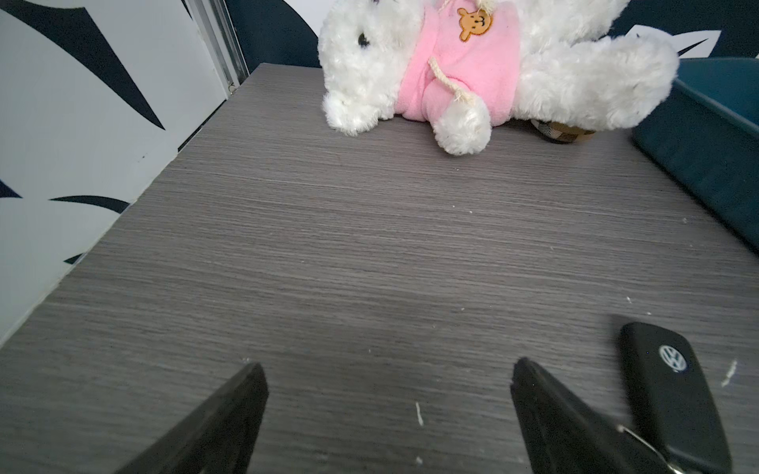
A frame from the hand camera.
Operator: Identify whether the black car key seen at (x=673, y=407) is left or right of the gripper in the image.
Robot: right
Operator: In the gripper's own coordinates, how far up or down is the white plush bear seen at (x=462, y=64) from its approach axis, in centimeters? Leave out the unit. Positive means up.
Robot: 10.4
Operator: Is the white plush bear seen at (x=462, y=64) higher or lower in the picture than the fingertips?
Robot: higher
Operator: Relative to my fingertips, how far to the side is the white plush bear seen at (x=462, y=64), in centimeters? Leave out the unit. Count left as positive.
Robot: -7.1
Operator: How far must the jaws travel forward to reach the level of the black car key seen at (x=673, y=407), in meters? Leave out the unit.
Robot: 0.021
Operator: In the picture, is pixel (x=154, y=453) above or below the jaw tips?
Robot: below
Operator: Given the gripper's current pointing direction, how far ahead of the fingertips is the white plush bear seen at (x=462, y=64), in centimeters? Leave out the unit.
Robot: 21.5
